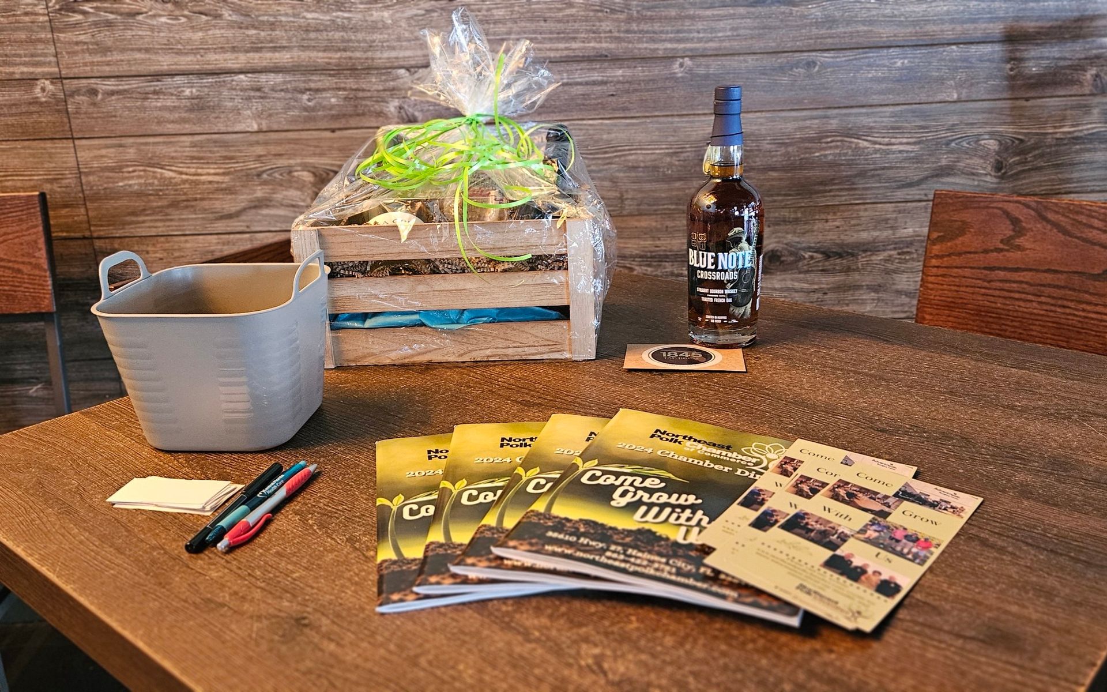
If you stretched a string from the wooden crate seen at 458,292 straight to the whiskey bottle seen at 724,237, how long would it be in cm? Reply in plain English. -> They're about 29 cm apart.
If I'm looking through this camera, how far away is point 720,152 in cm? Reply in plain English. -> I'd estimate 129 cm.
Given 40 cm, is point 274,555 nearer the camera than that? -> no
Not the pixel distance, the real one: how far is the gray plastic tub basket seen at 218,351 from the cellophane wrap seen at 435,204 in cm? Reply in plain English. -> approx 33 cm
